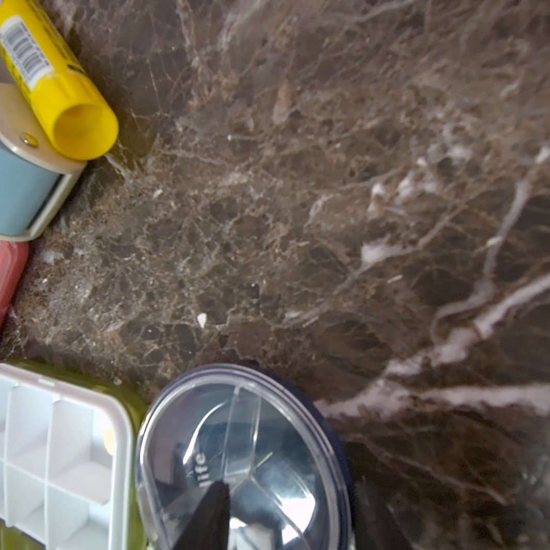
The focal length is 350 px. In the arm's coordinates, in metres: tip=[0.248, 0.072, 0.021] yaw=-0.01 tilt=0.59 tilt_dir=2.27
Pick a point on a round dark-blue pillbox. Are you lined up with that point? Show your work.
Round dark-blue pillbox: pixel (253, 421)
Going straight down, the gripper lands at: (294, 496)
Error right in the image ~ -0.013 m
Error up in the image ~ 0.019 m
Image right, in the arm's axes = (cos(yaw), sin(yaw)) = (cos(-0.01), sin(-0.01)) = (1.000, -0.010)
Image up, in the arm's axes = (-sin(yaw), cos(yaw)) = (0.010, 1.000)
Move = error right * image right + error up * image up = -0.013 * (1.000, -0.010) + 0.019 * (0.010, 1.000) = (-0.013, 0.019) m
Target = tip + move = (0.248, 0.072) + (-0.013, 0.019) = (0.235, 0.091) m
Length of the move = sqrt((-0.013)**2 + 0.019**2) = 0.023 m
Lined up (within 0.02 m)? 0.023 >= 0.02, so no
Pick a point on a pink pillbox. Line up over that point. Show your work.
Pink pillbox: pixel (6, 292)
Going straight down, the gripper lands at: (294, 496)
Error right in the image ~ -0.151 m
Error up in the image ~ 0.053 m
Image right, in the arm's axes = (cos(yaw), sin(yaw)) = (cos(-0.01), sin(-0.01)) = (1.000, -0.010)
Image up, in the arm's axes = (-sin(yaw), cos(yaw)) = (0.010, 1.000)
Move = error right * image right + error up * image up = -0.151 * (1.000, -0.010) + 0.053 * (0.010, 1.000) = (-0.150, 0.055) m
Target = tip + move = (0.248, 0.072) + (-0.150, 0.055) = (0.098, 0.127) m
Length of the move = sqrt((-0.150)**2 + 0.055**2) = 0.160 m
Already lined up (within 0.02 m)? 0.160 >= 0.02, so no
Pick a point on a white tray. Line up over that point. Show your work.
White tray: pixel (49, 458)
Going straight down, the gripper lands at: (294, 496)
Error right in the image ~ -0.102 m
Error up in the image ~ -0.007 m (measured in the arm's xy plane; from this camera angle, the point appears above the landing spot)
Image right, in the arm's axes = (cos(yaw), sin(yaw)) = (cos(-0.01), sin(-0.01)) = (1.000, -0.010)
Image up, in the arm's axes = (-sin(yaw), cos(yaw)) = (0.010, 1.000)
Move = error right * image right + error up * image up = -0.102 * (1.000, -0.010) + (-0.007) * (0.010, 1.000) = (-0.102, -0.006) m
Target = tip + move = (0.248, 0.072) + (-0.102, -0.006) = (0.146, 0.066) m
Length of the move = sqrt((-0.102)**2 + (-0.006)**2) = 0.102 m
Already lined up (within 0.02 m)? 0.102 >= 0.02, so no
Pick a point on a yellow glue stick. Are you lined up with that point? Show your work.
Yellow glue stick: pixel (45, 67)
Going straight down, the gripper lands at: (294, 496)
Error right in the image ~ -0.097 m
Error up in the image ~ 0.130 m
Image right, in the arm's axes = (cos(yaw), sin(yaw)) = (cos(-0.01), sin(-0.01)) = (1.000, -0.010)
Image up, in the arm's axes = (-sin(yaw), cos(yaw)) = (0.010, 1.000)
Move = error right * image right + error up * image up = -0.097 * (1.000, -0.010) + 0.130 * (0.010, 1.000) = (-0.096, 0.131) m
Target = tip + move = (0.248, 0.072) + (-0.096, 0.131) = (0.152, 0.203) m
Length of the move = sqrt((-0.096)**2 + 0.131**2) = 0.162 m
Lined up (within 0.02 m)? 0.162 >= 0.02, so no
